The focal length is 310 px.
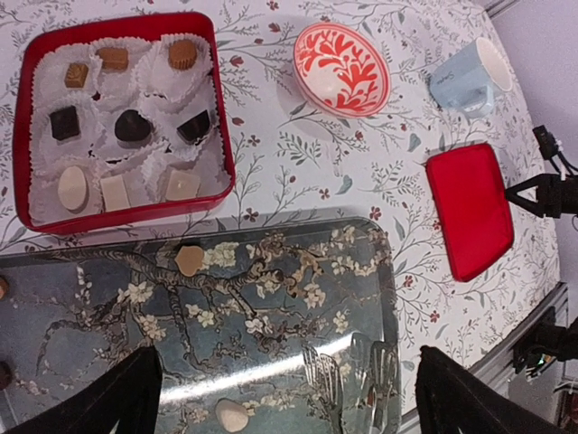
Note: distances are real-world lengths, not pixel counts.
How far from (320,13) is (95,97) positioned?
0.303 meters

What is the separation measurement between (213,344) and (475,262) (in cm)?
37.8

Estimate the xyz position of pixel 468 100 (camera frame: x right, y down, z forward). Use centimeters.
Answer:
(25.1, -15.4, 35.7)

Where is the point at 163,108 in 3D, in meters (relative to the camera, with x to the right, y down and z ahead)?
(-0.113, -0.095, 0.257)

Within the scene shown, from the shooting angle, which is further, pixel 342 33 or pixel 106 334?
pixel 342 33

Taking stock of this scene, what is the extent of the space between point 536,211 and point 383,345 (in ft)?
1.033

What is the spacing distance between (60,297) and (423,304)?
1.337 feet

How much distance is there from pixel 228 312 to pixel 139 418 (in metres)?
0.195

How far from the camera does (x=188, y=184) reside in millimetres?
261

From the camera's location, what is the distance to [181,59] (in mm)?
269

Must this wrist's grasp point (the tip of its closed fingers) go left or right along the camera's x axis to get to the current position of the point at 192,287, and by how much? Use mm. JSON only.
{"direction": "left", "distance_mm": 85}

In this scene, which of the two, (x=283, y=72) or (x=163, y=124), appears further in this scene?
(x=283, y=72)

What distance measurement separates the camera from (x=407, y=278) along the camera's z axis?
353mm

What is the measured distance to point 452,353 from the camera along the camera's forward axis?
371 mm

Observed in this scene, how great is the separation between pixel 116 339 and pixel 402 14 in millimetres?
596

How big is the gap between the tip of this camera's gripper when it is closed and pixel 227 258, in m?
0.194

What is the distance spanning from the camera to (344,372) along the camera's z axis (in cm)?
30.6

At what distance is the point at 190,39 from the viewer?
27.7 centimetres

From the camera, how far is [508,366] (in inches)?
16.66

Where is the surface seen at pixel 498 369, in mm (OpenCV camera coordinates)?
(376, 279, 410)

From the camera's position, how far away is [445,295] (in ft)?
1.226

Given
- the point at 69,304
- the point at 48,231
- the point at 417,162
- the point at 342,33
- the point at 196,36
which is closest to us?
the point at 48,231

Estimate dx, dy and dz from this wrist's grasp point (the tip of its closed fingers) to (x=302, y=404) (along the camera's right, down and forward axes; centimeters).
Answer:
(1.6, 15.3, 19.1)

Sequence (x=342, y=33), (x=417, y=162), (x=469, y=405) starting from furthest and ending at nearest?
(x=417, y=162) > (x=342, y=33) > (x=469, y=405)

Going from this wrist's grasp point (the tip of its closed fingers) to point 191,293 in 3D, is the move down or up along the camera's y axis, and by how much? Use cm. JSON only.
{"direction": "down", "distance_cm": 2.1}

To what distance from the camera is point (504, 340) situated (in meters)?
0.422

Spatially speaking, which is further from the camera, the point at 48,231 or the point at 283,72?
the point at 283,72
